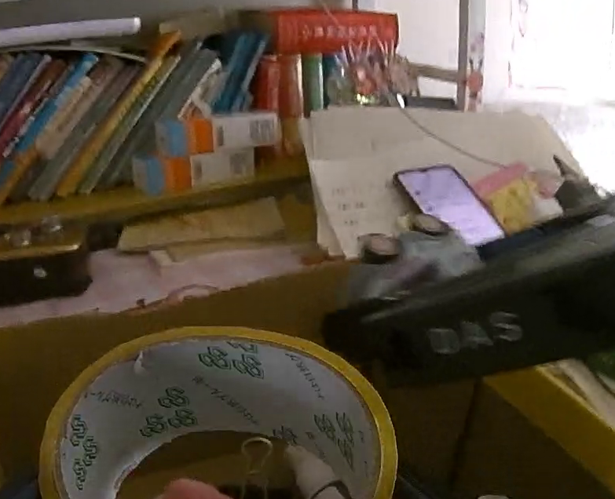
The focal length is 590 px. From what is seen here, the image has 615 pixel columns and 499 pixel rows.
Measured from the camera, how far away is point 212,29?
79.4 centimetres

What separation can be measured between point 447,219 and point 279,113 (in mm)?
319

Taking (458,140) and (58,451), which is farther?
(458,140)

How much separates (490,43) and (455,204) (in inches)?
33.09

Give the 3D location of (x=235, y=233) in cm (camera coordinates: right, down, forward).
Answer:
(-8.2, -1.9, 66.8)

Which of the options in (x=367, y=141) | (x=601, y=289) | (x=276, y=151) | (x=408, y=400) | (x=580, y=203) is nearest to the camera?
(x=601, y=289)

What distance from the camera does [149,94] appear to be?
0.705 meters

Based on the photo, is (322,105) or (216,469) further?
(322,105)

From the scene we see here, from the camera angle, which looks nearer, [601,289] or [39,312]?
[601,289]

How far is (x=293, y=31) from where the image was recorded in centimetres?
80.2

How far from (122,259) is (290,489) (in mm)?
377

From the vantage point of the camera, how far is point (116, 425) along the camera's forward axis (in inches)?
5.68

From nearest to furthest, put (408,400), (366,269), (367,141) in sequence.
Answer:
(366,269)
(408,400)
(367,141)

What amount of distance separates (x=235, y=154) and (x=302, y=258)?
0.628 feet

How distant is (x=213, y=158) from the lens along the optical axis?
0.725m

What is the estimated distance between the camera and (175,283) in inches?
22.33

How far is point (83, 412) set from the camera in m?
0.133

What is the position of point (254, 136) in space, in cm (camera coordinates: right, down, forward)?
(-6.6, -14.8, 75.1)

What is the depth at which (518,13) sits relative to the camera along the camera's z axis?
1.286 m

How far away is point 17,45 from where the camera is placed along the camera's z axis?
602 millimetres

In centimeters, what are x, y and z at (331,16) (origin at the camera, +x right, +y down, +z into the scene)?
(4.3, -35.0, 83.2)

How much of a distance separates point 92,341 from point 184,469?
0.110 m

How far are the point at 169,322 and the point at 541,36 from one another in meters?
1.381
